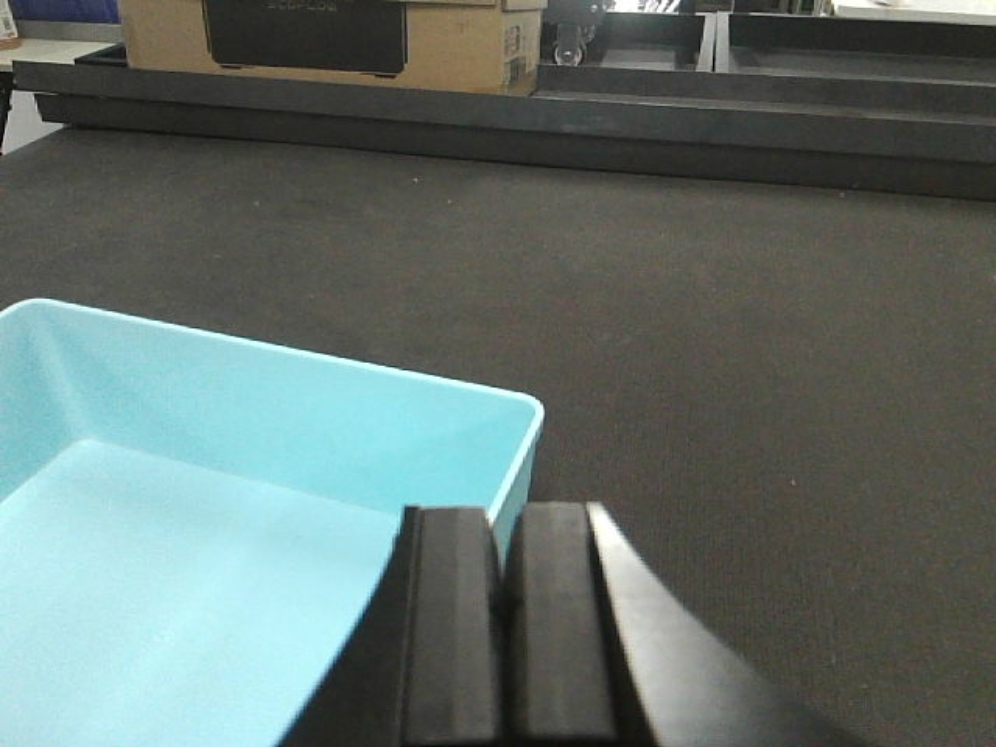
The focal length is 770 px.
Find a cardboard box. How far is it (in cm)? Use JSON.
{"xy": [444, 45], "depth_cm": 91.8}
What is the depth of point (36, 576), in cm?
42.0
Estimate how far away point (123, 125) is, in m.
1.04
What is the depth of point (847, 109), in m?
1.06
